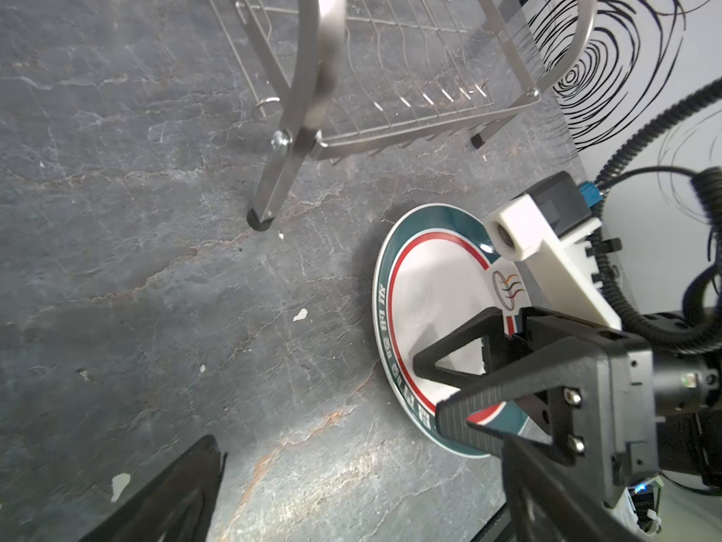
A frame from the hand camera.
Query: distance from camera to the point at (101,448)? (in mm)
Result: ~139 mm
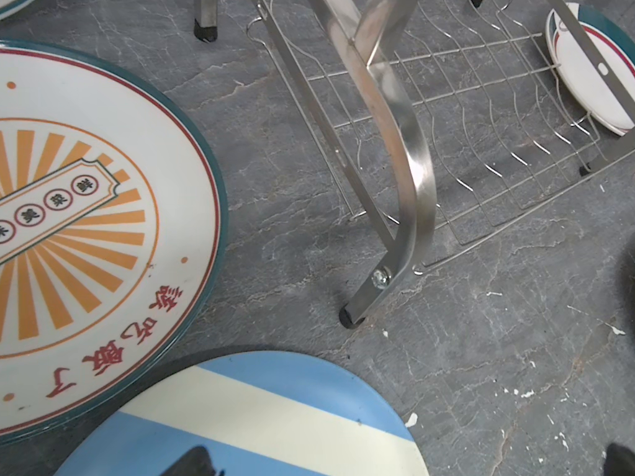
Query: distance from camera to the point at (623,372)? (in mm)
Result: ~315 mm
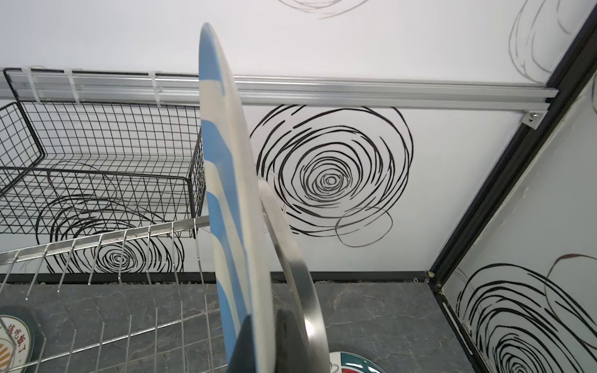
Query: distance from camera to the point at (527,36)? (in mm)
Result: ~405 mm
